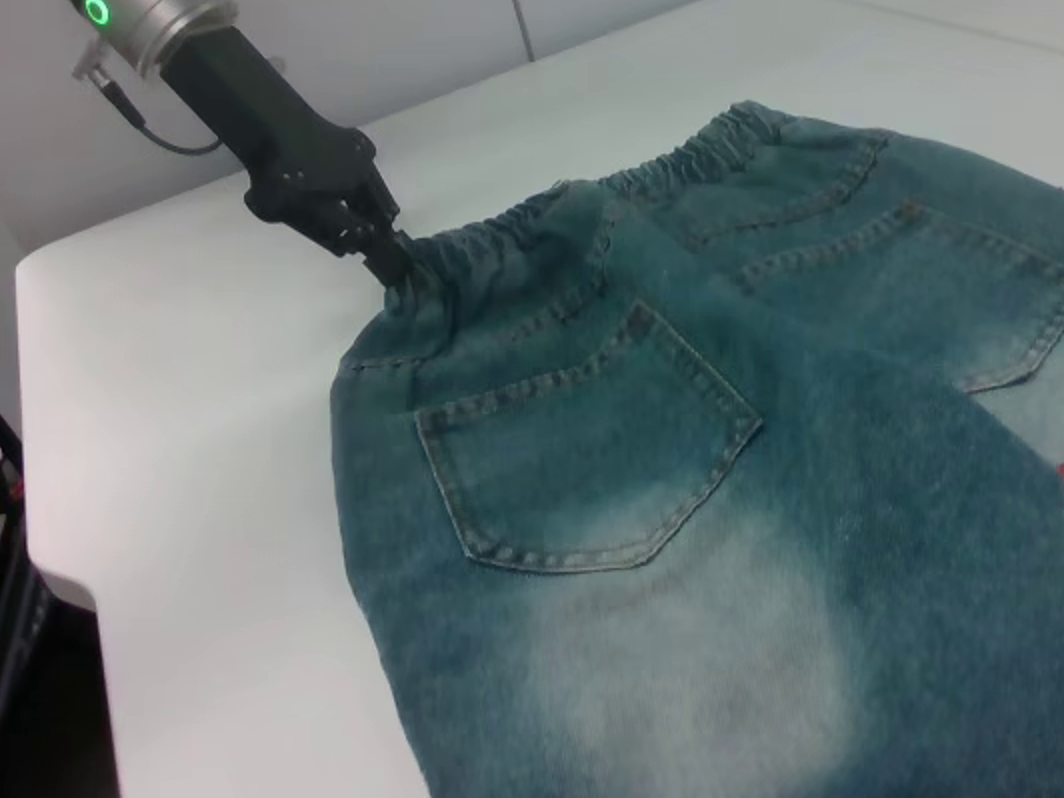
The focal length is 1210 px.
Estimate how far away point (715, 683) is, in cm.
35.0
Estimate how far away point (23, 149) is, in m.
0.838
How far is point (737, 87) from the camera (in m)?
0.777
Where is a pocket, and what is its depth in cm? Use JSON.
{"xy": [575, 469], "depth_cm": 45.7}
